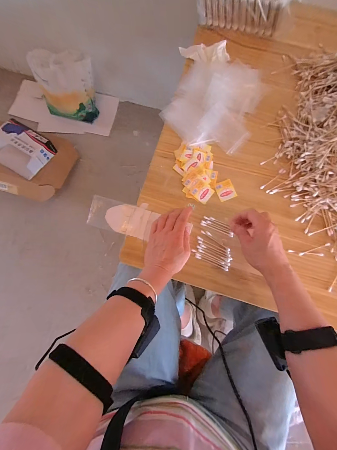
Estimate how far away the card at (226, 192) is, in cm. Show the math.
Endpoints: (221, 181), (229, 200)
Physical size ≈ 4.6 cm
Size in the image = √((229 - 221)² + (200 - 181)²) = 21 px
Focal length ≈ 200 px
Depth = focal length · physical size / size in the image = 200 · 4.6 / 21 = 43.8 cm
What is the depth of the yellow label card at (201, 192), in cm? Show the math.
Endpoints: (192, 186), (209, 199)
Physical size ≈ 4.9 cm
Size in the image = √((209 - 192)² + (199 - 186)²) = 21 px
Depth = focal length · physical size / size in the image = 200 · 4.9 / 21 = 46.7 cm
